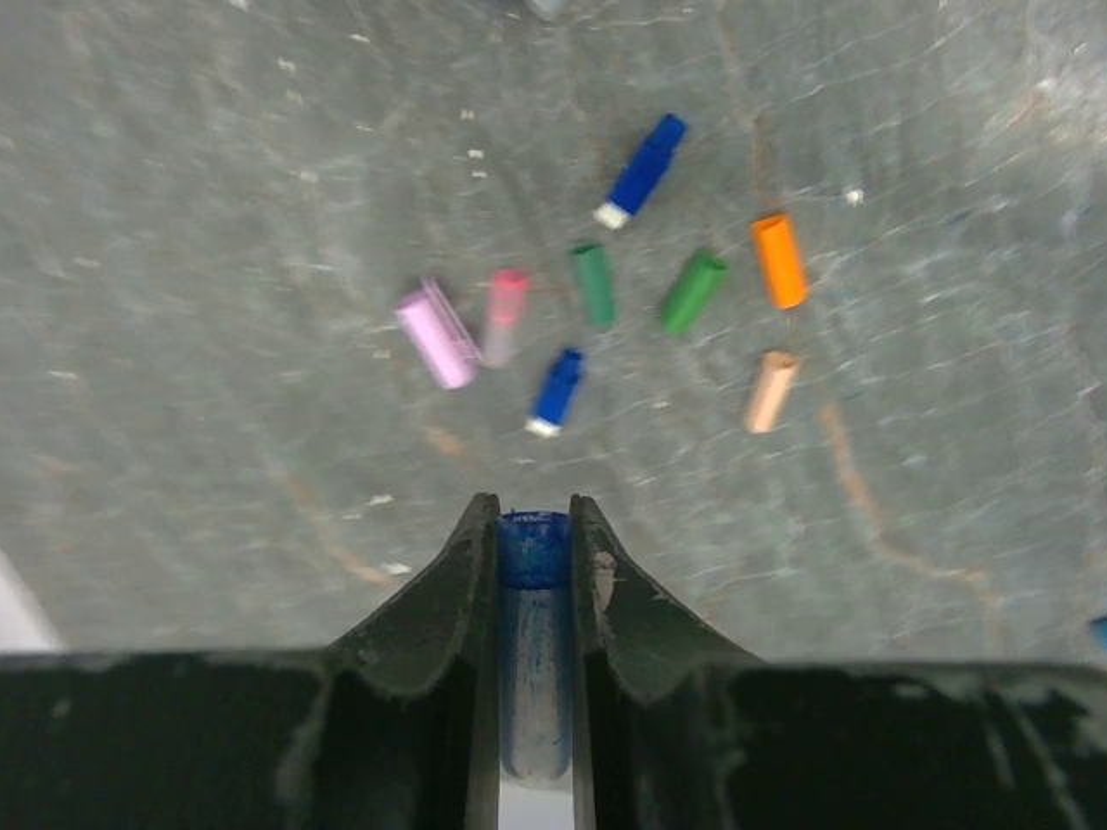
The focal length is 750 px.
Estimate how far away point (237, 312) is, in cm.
34.0
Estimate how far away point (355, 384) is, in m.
0.344
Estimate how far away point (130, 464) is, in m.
0.418
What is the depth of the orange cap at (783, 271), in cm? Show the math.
Actual size: about 3.1 cm
Edge pixels: (768, 219), (794, 305)
Size in pixels = sqrt((794 - 768)^2 + (305 - 219)^2) = 90 px
Depth = focal length * actual size / size in pixels = 750 * 3.1 / 90 = 25.8 cm
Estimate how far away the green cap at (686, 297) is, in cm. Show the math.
Actual size: about 3.2 cm
Edge pixels: (664, 328), (717, 256)
Size in pixels = sqrt((717 - 664)^2 + (328 - 256)^2) = 89 px
Depth = focal length * actual size / size in pixels = 750 * 3.2 / 89 = 27.0 cm
